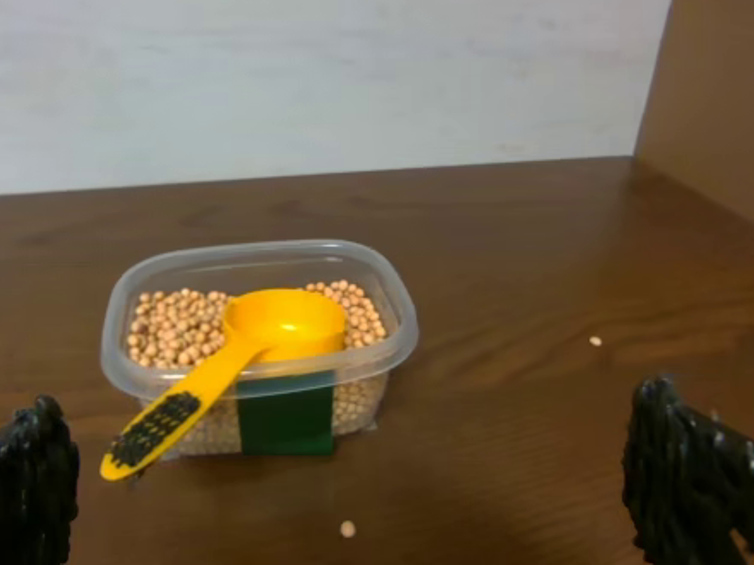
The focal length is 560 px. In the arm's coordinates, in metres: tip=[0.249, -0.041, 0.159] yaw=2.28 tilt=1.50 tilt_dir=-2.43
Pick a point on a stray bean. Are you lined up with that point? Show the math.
Stray bean: pixel (345, 528)
Going straight down, the gripper lands: below the picture
Offset right in the picture ≈ 0.006 m
Offset up in the picture ≈ 0.103 m
Picture right, in the arm's axes = (cos(yaw), sin(yaw)) = (cos(2.28), sin(2.28)) = (-0.651, 0.759)
Picture up, in the arm's axes = (-sin(yaw), cos(yaw)) = (-0.759, -0.651)
Move = offset right · picture right + offset up · picture up = 0.006 · (-0.651, 0.759) + 0.103 · (-0.759, -0.651) = (-0.082, -0.062) m
Goal = tip + move = (0.249, -0.041) + (-0.082, -0.062) = (0.167, -0.103) m
Length of the move = √((-0.082)² + (-0.062)²) = 0.103 m
Lined up (within 0.02 m)? 0.103 ≥ 0.02, so no
